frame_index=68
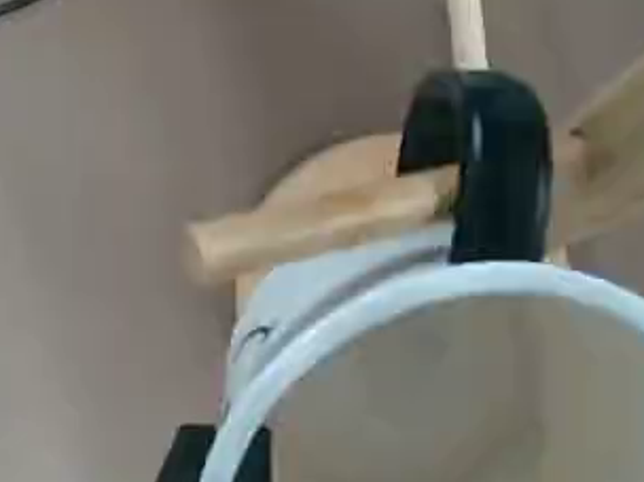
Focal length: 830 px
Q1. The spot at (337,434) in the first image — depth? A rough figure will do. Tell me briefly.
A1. About 196 mm from the camera.

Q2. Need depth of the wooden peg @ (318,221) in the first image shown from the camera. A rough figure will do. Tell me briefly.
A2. Around 133 mm.

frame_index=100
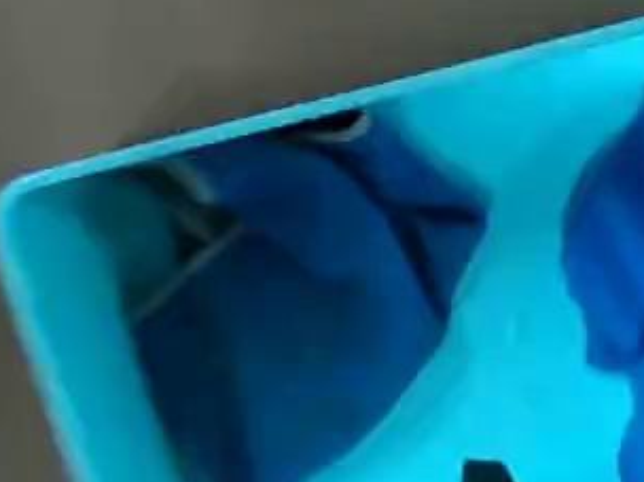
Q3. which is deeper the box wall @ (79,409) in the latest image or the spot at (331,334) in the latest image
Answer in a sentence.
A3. I'd go with the spot at (331,334) in the latest image.

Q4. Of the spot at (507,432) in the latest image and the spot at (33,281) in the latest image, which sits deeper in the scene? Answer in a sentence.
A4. The spot at (507,432) in the latest image, it's more distant.

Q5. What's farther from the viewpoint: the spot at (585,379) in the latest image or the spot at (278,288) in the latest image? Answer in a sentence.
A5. I think the spot at (585,379) in the latest image.

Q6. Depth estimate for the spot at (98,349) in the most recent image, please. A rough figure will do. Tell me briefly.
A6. Around 260 mm.

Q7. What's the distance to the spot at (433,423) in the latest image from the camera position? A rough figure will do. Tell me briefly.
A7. Somewhere near 347 mm.

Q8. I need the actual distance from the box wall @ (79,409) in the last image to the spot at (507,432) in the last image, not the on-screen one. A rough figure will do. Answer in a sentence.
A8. I'd say 191 mm.

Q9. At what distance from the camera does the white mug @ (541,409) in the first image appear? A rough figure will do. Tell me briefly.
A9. Around 186 mm.

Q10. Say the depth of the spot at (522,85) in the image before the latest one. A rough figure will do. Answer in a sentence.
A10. Its depth is about 138 mm.

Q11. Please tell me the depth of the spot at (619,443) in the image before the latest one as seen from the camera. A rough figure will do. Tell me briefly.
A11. Close to 166 mm.

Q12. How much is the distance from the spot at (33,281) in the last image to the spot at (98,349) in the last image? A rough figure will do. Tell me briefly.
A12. Estimated: 45 mm.

